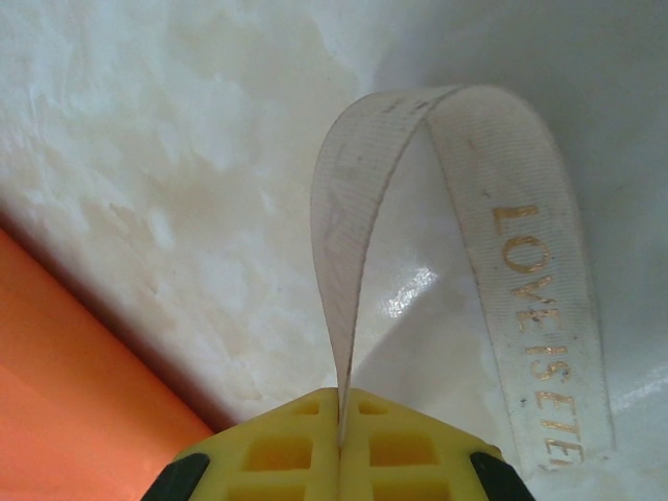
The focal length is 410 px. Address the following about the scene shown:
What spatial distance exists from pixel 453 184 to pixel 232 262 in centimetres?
8.1

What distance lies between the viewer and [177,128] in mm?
123

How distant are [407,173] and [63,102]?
0.125 m

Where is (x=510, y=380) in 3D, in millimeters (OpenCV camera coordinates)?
(48, 34, 112)

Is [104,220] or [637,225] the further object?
[104,220]

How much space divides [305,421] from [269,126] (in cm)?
7.3

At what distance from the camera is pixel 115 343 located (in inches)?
7.84

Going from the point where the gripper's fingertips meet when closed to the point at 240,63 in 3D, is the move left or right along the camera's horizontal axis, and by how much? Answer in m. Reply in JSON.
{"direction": "left", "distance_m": 0.024}

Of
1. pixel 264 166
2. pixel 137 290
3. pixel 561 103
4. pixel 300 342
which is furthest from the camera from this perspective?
pixel 137 290

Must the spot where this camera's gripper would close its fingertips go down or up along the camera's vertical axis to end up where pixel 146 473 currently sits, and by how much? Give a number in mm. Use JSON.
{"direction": "down", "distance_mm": 65}

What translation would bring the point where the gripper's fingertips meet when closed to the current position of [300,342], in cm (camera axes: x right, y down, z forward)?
(-1.3, -0.4, 5.3)

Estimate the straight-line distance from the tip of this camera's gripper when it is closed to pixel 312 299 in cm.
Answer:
4.5

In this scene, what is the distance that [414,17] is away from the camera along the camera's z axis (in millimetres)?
80

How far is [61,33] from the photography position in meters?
0.126

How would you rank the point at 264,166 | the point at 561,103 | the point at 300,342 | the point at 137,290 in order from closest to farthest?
1. the point at 561,103
2. the point at 264,166
3. the point at 300,342
4. the point at 137,290

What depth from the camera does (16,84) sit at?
14.9cm

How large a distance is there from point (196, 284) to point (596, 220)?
0.432 feet

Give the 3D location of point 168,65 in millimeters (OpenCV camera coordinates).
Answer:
(-46, -53, 113)

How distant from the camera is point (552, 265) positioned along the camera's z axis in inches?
3.55

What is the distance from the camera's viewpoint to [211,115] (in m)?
0.114

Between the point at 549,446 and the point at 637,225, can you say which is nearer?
the point at 637,225

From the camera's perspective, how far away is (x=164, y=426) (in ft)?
0.624

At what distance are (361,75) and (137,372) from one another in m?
0.176

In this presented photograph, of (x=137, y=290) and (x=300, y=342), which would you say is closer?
(x=300, y=342)

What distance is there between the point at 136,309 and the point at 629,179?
19.2 cm

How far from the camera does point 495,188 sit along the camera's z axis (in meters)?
0.088

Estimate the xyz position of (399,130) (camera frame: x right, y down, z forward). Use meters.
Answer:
(0.012, -0.022, 0.074)
